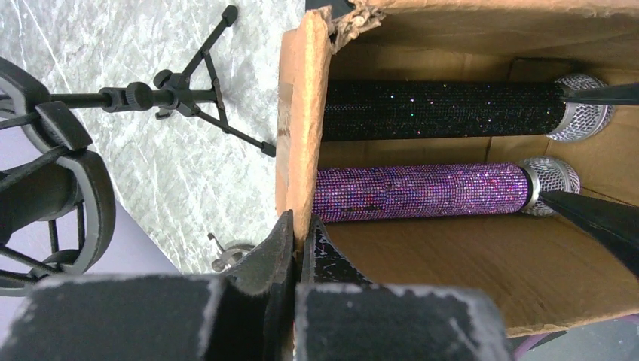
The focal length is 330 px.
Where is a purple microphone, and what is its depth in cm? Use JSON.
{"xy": [493, 188], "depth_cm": 23.6}
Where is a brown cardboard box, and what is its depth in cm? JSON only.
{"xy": [560, 286], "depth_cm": 19.0}
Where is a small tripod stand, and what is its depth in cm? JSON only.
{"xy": [174, 97], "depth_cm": 30.7}
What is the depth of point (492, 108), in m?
0.211
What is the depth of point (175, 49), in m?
0.398
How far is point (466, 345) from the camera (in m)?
0.030
